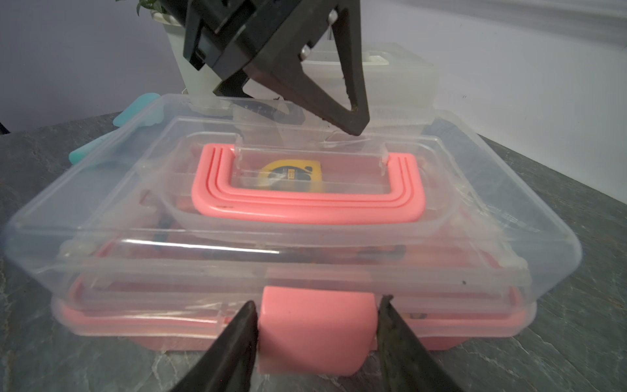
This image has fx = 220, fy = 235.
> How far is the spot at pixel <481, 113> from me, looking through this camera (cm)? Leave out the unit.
45.2
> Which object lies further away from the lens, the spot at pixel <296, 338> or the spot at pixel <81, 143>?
spot at pixel <81, 143>
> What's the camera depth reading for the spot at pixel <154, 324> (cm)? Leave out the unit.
11.1
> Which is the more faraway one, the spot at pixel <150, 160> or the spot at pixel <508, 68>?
spot at pixel <508, 68>
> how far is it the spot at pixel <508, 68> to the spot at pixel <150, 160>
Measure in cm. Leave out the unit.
56.0
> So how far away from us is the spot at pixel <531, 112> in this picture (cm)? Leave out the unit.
39.0
